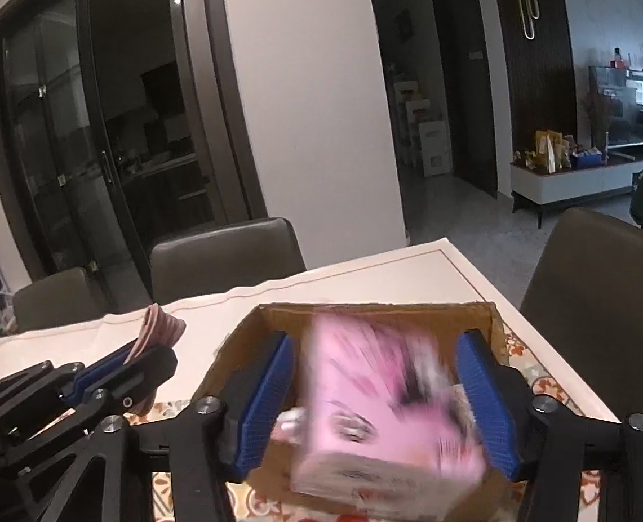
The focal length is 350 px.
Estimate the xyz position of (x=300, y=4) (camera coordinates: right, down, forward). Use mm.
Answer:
(-123, -996, 1095)

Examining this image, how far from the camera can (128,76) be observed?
2.845 meters

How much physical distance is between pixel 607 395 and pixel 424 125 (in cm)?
339.9

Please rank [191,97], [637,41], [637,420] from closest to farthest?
[637,420] < [191,97] < [637,41]

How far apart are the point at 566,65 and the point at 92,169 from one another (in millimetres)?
3233

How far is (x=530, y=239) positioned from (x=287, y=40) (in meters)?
1.858

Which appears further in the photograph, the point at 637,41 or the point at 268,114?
the point at 637,41

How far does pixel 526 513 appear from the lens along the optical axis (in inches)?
1.71

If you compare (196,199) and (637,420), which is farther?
(196,199)

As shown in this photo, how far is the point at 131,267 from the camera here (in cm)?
174.5

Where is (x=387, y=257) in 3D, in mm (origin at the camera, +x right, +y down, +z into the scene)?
(131, -6, 684)

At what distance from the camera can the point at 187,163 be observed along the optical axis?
10.345 feet

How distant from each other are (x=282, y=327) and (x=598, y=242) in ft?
1.415

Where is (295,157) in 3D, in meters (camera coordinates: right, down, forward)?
(-0.113, -0.422, 1.383)

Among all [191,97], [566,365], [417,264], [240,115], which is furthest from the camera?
[191,97]

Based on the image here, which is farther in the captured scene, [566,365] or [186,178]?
[186,178]

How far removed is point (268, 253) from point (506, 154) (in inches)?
90.51

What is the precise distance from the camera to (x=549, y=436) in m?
0.058

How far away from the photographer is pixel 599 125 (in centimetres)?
182.3

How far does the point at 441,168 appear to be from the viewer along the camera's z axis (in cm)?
343.4

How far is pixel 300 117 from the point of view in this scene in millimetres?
1311

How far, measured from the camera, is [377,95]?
128.6cm

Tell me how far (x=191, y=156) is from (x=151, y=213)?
73.4cm
